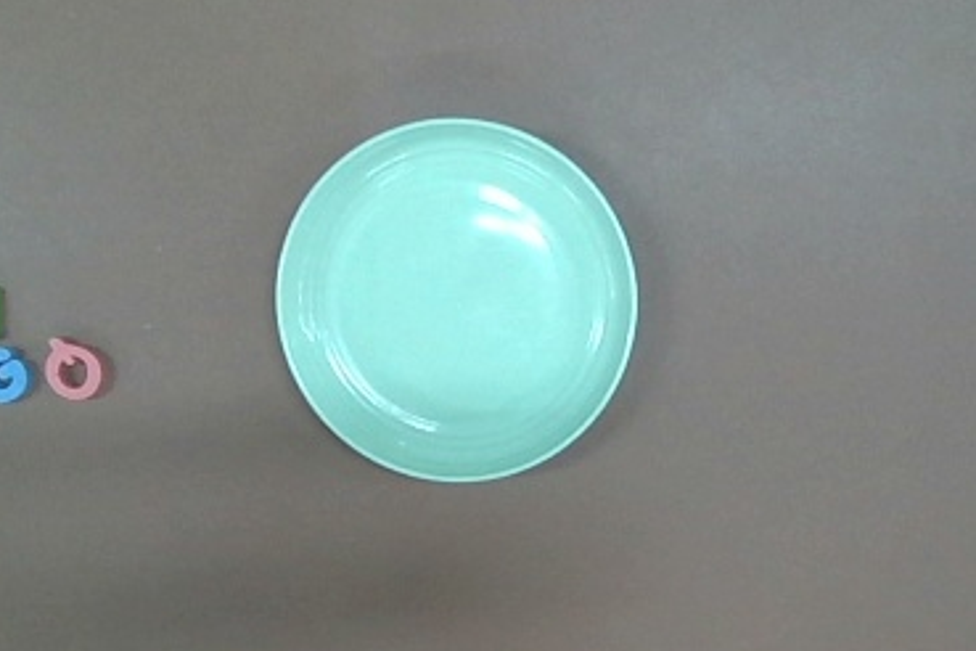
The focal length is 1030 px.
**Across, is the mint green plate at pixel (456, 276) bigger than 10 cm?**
Yes.

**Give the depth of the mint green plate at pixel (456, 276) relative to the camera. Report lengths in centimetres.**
58.1 cm.

